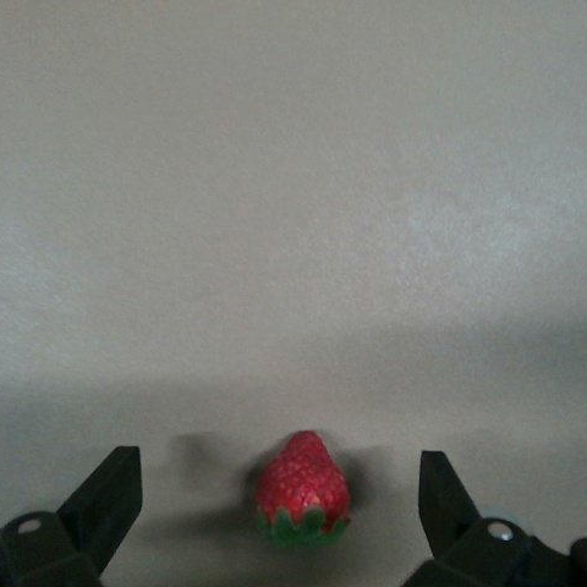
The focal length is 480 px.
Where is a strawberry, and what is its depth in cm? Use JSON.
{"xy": [302, 498], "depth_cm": 13.9}
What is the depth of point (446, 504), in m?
0.119
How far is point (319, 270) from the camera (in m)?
0.172
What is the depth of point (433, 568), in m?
0.086
